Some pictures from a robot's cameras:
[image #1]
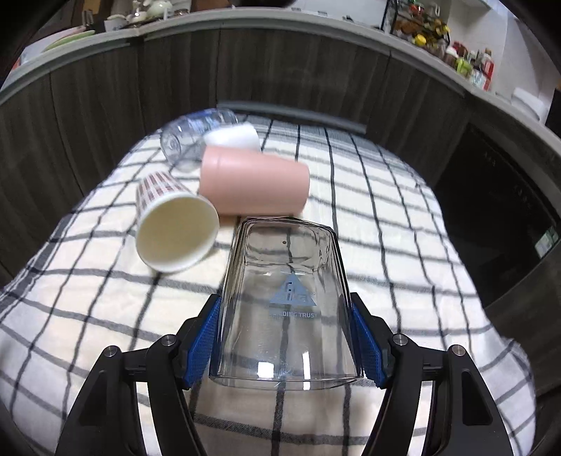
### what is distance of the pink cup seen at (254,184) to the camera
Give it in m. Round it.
0.19 m

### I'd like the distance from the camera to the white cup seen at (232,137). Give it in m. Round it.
0.24 m

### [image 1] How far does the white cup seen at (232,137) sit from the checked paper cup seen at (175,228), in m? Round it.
0.14 m

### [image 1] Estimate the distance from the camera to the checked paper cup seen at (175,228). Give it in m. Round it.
0.16 m

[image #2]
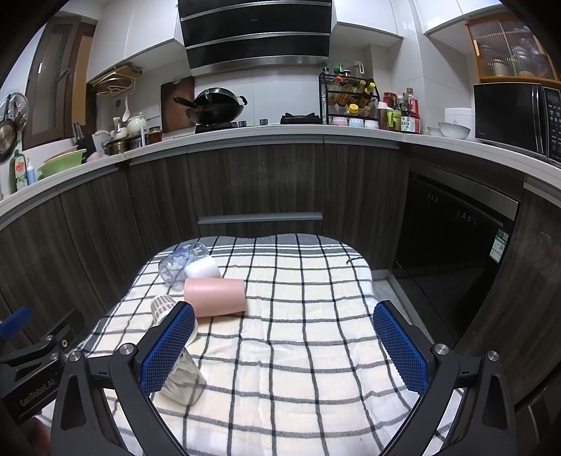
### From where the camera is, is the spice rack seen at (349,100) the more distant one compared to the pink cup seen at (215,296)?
Yes

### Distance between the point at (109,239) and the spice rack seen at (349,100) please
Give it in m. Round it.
1.51 m

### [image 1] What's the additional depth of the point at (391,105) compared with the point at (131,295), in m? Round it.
0.46 m

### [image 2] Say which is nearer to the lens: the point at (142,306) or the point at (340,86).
The point at (142,306)

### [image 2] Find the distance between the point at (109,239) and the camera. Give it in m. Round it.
0.76 m

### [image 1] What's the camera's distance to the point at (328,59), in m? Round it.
0.52 m

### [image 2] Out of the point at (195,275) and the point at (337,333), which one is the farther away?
The point at (195,275)

